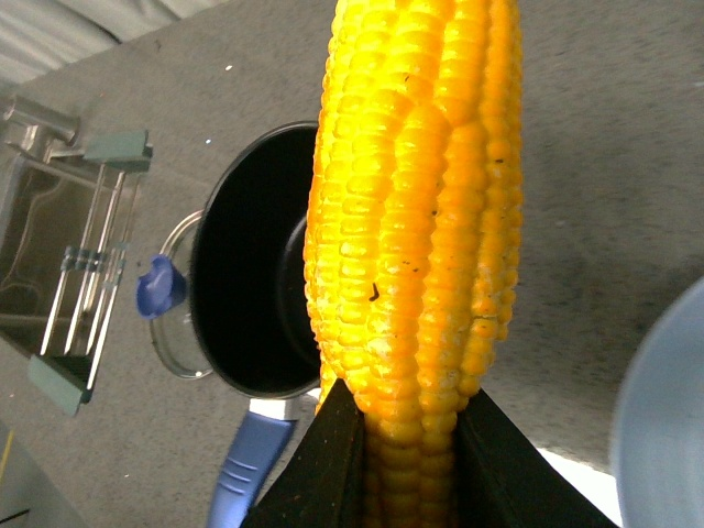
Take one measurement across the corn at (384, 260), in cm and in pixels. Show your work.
True size ≈ 4.2 cm
Edges: (304, 257), (514, 266)
Size in the image = √((514 − 304)² + (266 − 257)²) = 210 px
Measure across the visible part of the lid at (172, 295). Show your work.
True size ≈ 15.3 cm
Edges: (168, 236), (178, 375)
Size in the image = √((178 − 168)² + (375 − 236)²) = 139 px
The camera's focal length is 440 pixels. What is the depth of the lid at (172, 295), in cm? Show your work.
Depth = focal length × true size / size in the image = 440 × 15.3 / 139 = 48.4 cm
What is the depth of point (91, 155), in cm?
67.1
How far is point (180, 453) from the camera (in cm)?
41.6
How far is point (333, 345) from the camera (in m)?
0.084
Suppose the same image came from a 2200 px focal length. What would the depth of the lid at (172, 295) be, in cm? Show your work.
Depth = focal length × true size / size in the image = 2200 × 15.3 / 139 = 242.2 cm
